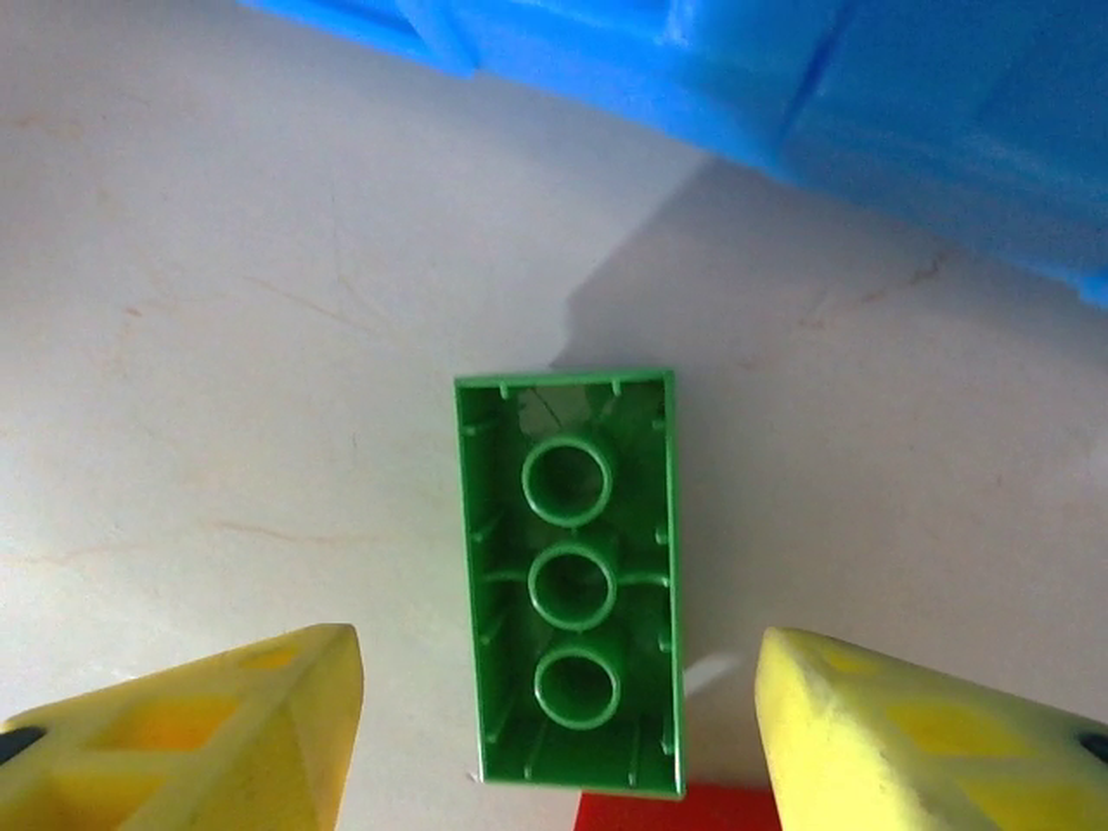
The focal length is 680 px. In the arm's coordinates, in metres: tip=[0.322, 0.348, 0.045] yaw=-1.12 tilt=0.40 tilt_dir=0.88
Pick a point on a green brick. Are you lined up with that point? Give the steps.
Green brick: at (572, 606)
Going straight down, the gripper lands at: (572, 624)
Error right in the image ≈ 0.000 m
Error up in the image ≈ 0.001 m
Image right, in the arm's axes = (cos(yaw), sin(yaw)) = (cos(-1.12), sin(-1.12)) = (0.436, -0.900)
Image up, in the arm's axes = (-sin(yaw), cos(yaw)) = (0.900, 0.436)
Move = error right × image right + error up × image up = 0.000 × (0.436, -0.900) + 0.001 × (0.900, 0.436) = (0.001, 0.000) m
Target = tip + move = (0.322, 0.348) + (0.001, 0.000) = (0.323, 0.348) m
Length of the move = √(0.001² + 0.000²) = 0.001 m
Lined up (within 0.02 m)? 0.001 < 0.02, so yes
